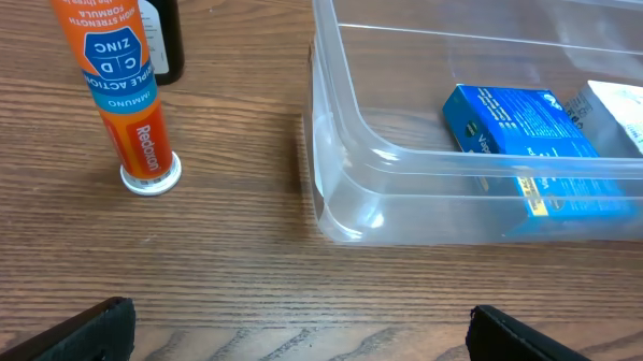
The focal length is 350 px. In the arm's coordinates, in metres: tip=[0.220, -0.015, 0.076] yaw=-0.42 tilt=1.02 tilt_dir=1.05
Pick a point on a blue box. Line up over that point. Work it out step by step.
Blue box: pixel (508, 121)
Spot straight below the gripper: (267, 358)
Error right in the picture ~ 0.151 m
Error up in the picture ~ 0.146 m
Picture right, in the arm's axes = (cos(yaw), sin(yaw)) = (cos(-0.42), sin(-0.42)) = (0.913, -0.408)
Picture up, in the arm's axes = (-sin(yaw), cos(yaw)) = (0.408, 0.913)
Move = error right * picture right + error up * picture up = 0.151 * (0.913, -0.408) + 0.146 * (0.408, 0.913) = (0.197, 0.072) m
Goal = tip + move = (0.220, -0.015) + (0.197, 0.072) = (0.417, 0.057) m
Length of the move = sqrt(0.197**2 + 0.072**2) = 0.210 m
Lined up before moving (within 0.02 m)? 0.210 >= 0.02, so no
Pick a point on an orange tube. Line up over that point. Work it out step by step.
Orange tube: pixel (101, 25)
Spot straight below the gripper: (267, 358)
Error right in the picture ~ -0.071 m
Error up in the picture ~ 0.089 m
Picture right, in the arm's axes = (cos(yaw), sin(yaw)) = (cos(-0.42), sin(-0.42)) = (0.913, -0.408)
Picture up, in the arm's axes = (-sin(yaw), cos(yaw)) = (0.408, 0.913)
Move = error right * picture right + error up * picture up = -0.071 * (0.913, -0.408) + 0.089 * (0.408, 0.913) = (-0.029, 0.110) m
Goal = tip + move = (0.220, -0.015) + (-0.029, 0.110) = (0.191, 0.095) m
Length of the move = sqrt((-0.029)**2 + 0.110**2) = 0.114 m
Lined up before moving (within 0.02 m)? 0.114 >= 0.02, so no
